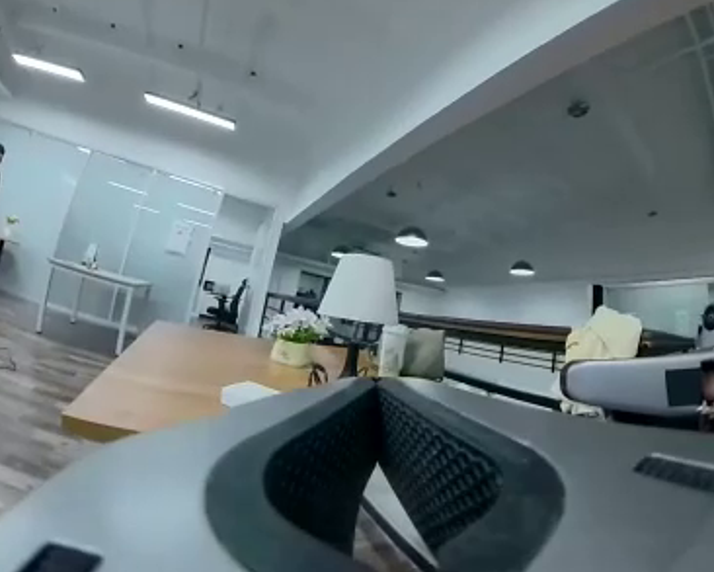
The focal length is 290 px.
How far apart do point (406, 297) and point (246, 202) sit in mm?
4392

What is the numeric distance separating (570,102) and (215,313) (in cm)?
626.6

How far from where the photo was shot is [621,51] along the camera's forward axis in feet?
4.036

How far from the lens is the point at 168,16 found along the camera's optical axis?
7.512 feet

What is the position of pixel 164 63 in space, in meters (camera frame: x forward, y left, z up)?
(3.040, 2.799, 2.956)

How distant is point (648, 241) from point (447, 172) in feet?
12.468

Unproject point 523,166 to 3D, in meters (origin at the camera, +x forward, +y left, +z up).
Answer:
(3.019, -2.016, 1.395)

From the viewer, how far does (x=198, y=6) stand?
7.150 ft

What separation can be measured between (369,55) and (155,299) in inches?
167.60

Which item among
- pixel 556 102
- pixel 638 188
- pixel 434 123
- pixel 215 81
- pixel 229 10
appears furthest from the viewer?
pixel 215 81

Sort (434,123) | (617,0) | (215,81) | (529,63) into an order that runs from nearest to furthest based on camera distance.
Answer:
(617,0) → (529,63) → (434,123) → (215,81)

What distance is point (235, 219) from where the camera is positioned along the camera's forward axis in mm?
4985

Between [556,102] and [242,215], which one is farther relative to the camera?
[242,215]

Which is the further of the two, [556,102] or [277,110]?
[277,110]

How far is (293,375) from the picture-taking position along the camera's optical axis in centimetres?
84.9

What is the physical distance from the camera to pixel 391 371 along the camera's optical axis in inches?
37.55

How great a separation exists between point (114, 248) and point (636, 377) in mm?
4976

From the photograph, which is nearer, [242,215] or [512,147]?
[512,147]

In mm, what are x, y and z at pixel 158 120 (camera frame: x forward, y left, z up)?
(3778, 3221, 2480)

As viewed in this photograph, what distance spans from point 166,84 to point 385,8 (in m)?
3.524

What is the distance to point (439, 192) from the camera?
4.150 m

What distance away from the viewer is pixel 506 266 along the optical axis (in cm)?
611.7

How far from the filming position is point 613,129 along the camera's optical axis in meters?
1.968
